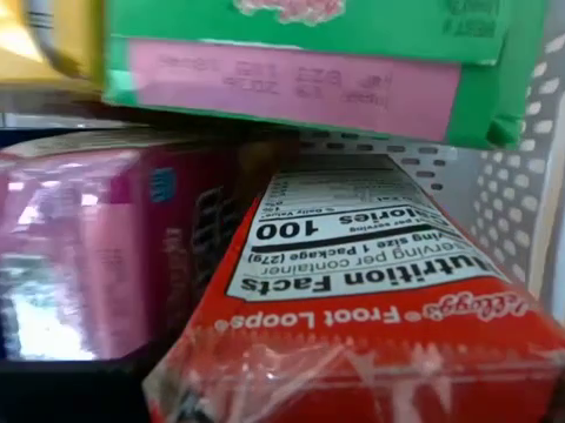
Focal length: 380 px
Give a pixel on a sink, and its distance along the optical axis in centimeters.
This image doesn't seem to have a sink in it.
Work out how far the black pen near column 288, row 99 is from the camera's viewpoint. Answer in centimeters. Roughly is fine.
I'd need a view that shows the black pen, and this one doesn't.
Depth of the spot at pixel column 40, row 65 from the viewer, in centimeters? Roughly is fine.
Depth: 8 cm.
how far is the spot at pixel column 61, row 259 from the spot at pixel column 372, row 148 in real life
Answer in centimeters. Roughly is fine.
Roughly 13 cm.
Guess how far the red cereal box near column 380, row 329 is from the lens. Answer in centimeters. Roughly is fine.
Around 5 cm.
